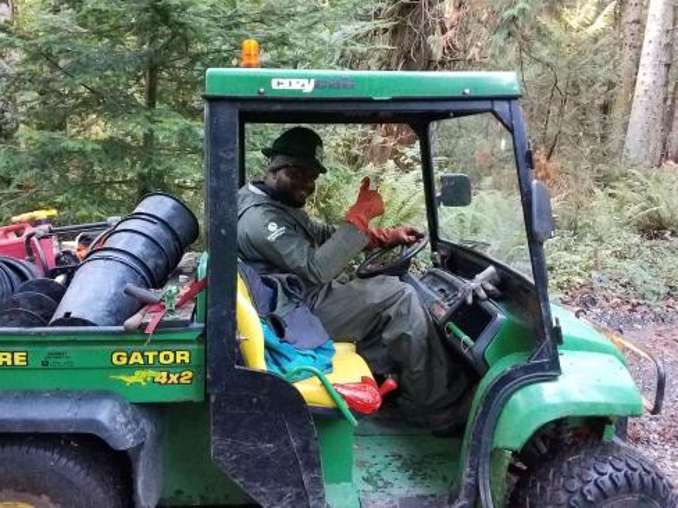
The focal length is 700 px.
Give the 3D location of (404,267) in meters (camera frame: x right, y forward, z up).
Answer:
(0.39, 4.19, -0.08)

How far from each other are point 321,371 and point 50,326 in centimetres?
113

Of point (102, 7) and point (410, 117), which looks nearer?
point (410, 117)

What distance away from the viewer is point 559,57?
12.0 m

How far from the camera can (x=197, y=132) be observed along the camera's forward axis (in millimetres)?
5282

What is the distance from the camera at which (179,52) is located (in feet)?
17.9

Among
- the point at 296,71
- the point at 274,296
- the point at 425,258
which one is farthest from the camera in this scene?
the point at 425,258

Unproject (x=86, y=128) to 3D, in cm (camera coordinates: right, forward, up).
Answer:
(-217, 590, 108)

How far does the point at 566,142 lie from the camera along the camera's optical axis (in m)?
12.8

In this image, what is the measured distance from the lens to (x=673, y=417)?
17.1 ft

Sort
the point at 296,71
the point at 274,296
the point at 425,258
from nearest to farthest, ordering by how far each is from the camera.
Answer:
the point at 296,71, the point at 274,296, the point at 425,258

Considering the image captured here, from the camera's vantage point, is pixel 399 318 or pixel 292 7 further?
pixel 292 7

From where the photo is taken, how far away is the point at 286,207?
12.1 feet

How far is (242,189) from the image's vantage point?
368 centimetres

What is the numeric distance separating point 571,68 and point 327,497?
439 inches

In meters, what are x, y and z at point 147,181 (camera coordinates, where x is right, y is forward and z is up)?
(-1.56, 5.63, 0.60)

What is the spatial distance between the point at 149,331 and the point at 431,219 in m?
2.21

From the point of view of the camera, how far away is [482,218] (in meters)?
3.61

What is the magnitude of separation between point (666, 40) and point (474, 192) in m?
10.9

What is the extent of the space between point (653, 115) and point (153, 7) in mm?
10581

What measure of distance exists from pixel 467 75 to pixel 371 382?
133 centimetres

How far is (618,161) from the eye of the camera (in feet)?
42.8
